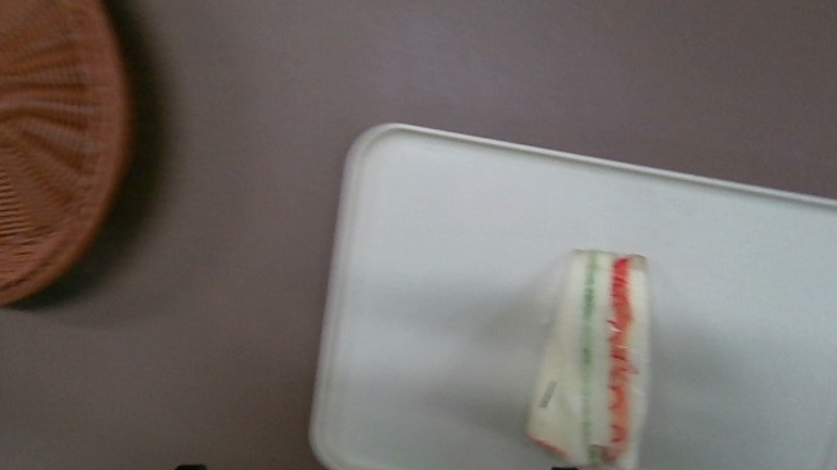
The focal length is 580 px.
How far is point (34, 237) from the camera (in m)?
0.432
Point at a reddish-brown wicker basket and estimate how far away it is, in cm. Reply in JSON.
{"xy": [37, 95], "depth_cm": 41.2}
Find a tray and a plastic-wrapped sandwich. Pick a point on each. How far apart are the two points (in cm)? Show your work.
Tray: at (775, 284), depth ≈ 37.8 cm
Plastic-wrapped sandwich: at (590, 400), depth ≈ 35.6 cm
Gap in the image plane ≈ 14.7 cm
Depth gap = 37.8 - 35.6 = 2.2 cm
Total distance = √(gap in the image plane² + depth gap²) = √(14.7² + 2.2²) = 14.9 cm
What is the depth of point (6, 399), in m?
0.486
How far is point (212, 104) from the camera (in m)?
0.407
